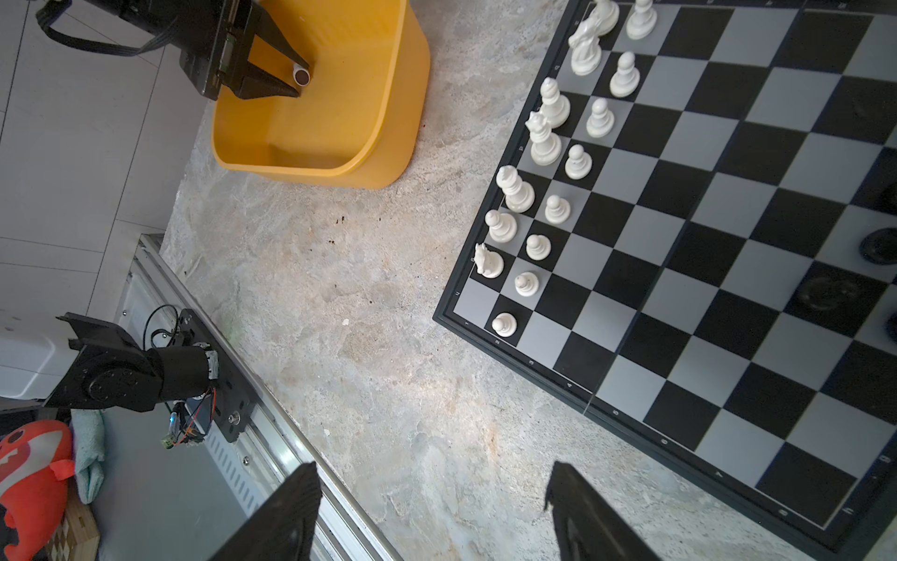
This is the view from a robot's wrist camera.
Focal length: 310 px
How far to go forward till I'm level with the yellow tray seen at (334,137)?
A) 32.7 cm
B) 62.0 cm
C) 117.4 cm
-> A
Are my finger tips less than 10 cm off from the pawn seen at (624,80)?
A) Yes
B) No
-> B
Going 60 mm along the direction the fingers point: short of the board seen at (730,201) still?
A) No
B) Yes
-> B
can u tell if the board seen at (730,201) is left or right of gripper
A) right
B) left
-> A
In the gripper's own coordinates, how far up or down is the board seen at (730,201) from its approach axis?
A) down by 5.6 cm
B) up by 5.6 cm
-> B
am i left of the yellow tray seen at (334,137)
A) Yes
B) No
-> B
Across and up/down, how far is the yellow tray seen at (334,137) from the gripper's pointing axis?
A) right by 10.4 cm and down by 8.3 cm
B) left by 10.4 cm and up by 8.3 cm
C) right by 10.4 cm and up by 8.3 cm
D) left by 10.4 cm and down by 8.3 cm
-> B
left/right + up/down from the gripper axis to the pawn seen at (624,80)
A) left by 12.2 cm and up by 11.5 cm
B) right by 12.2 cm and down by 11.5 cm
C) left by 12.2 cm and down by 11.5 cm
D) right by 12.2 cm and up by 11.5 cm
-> D
